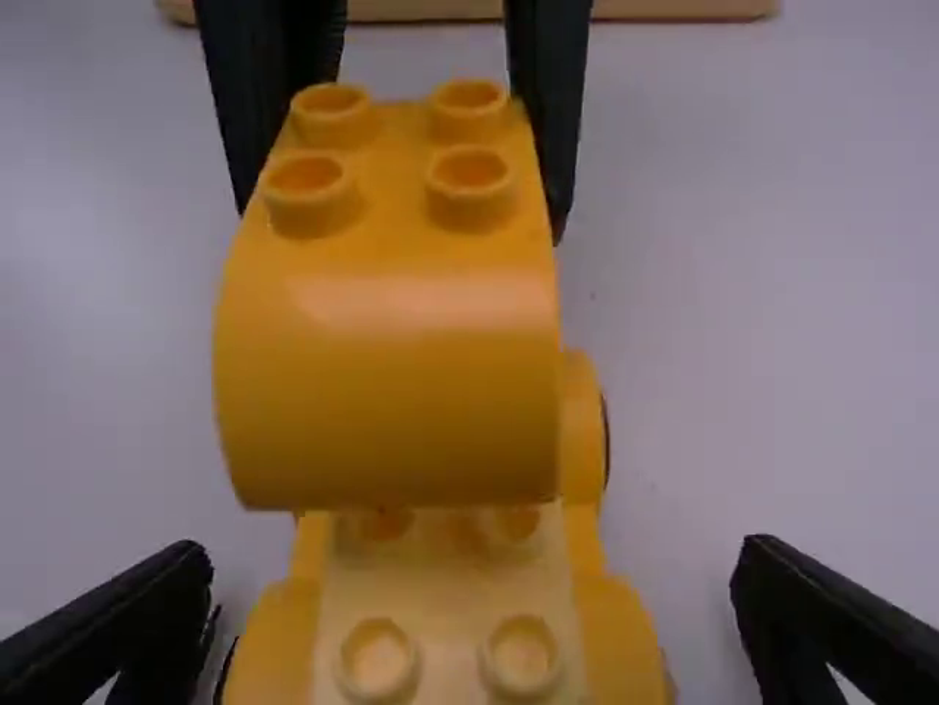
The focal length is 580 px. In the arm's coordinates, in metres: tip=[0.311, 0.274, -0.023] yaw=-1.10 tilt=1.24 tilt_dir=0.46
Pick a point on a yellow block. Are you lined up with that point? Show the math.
Yellow block: at (389, 353)
Where the gripper would land, going straight down: (475, 570)
Gap right in the picture: about -0.009 m
Gap up in the picture: about -0.006 m (measured in the arm's xy plane; from this camera angle, the point appears above the landing spot)
Picture right, in the arm's axes = (cos(yaw), sin(yaw)) = (cos(-1.10), sin(-1.10)) = (0.454, -0.891)
Picture up, in the arm's axes = (-sin(yaw), cos(yaw)) = (0.891, 0.454)
Move = gap right * picture right + gap up * picture up = -0.009 * (0.454, -0.891) + (-0.006) * (0.891, 0.454) = (-0.009, 0.005) m
New position = tip + move = (0.311, 0.274) + (-0.009, 0.005) = (0.302, 0.279) m
Length of the move = sqrt((-0.009)^2 + 0.005^2) = 0.010 m
Lined up (within 0.02 m)? 0.010 < 0.02, so yes
